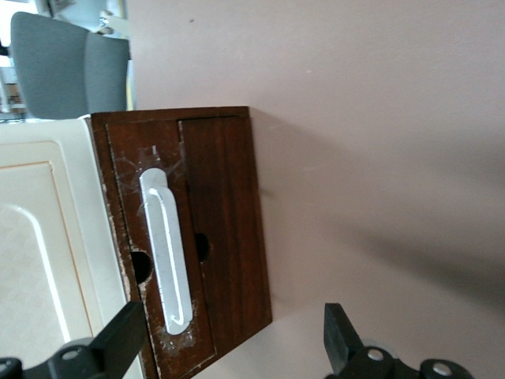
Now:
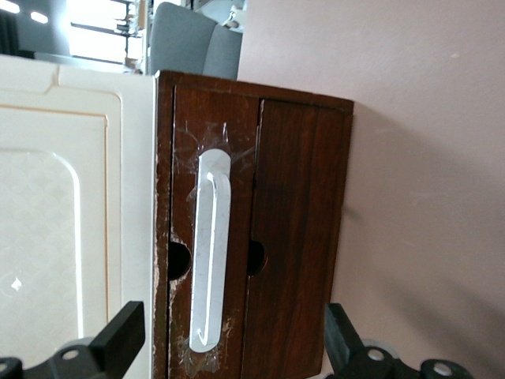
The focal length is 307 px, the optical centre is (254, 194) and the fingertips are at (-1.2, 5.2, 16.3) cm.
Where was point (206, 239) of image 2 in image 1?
[161, 241]
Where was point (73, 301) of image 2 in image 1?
[57, 326]
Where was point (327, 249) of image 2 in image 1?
[255, 224]
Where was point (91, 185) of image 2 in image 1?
[50, 224]
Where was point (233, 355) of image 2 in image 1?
[203, 328]
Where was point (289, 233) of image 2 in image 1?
[224, 220]
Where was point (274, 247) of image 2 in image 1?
[214, 234]
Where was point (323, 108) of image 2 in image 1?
[227, 117]
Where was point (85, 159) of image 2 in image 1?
[39, 202]
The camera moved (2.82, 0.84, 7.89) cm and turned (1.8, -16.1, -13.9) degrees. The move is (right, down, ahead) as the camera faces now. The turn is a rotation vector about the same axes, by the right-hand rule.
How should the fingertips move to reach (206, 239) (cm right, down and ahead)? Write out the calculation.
In image 1: (161, 241)
Lens distortion: small
Corrected for the turn = (161, 241) rotated by (-1.8, 16.1, 13.9) degrees = (240, 236)
Shift in x = 240 - 206 = 34 px
Pixels from centre = 240 - 254 = -14 px
Depth = (focal length · move right - pixels from centre · move ahead) / shift = (307 · 2.82 - (-14) · 7.89) / 34 = (865.74 - (-110.46)) / 34 = 976.2 / 34 = 28.7 cm
Right of the camera = (x - centre x) · depth / focal length = (206 - 254) · 28.7 / 307 = -4.5 cm
Down from the camera = (y - centre y) · depth / focal length = (239 - 194) · 28.7 / 307 = 4.2 cm
Offset = (right, down, depth) - fingertips = (-4.5, 4.2, 28.7) - (-1.2, 5.2, 16.3) = (-3.3, -1.0, 12.4) cm
If I closed now, would that point be between the fingertips? no
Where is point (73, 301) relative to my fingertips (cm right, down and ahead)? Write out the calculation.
In image 1: (57, 326)
Lens distortion: small
Corrected for the turn = (57, 326) rotated by (-1.8, 16.1, 13.9) degrees = (138, 283)
Shift in x = 138 - 73 = 65 px
Pixels from centre = 138 - 254 = -116 px
Depth = (focal length · move right - pixels from centre · move ahead) / shift = (307 · 2.82 - (-116) · 7.89) / 65 = (865.74 - (-915.24)) / 65 = 1780.98 / 65 = 27.4 cm
Right of the camera ≈ -16.3 cm
Down from the camera ≈ 9.6 cm
Offset = (right, down, depth) - fingertips = (-16.3, 9.6, 27.4) - (-1.2, 5.2, 16.3) = (-15.1, 4.4, 11.1) cm
If I closed now, would that point be between the fingertips? no
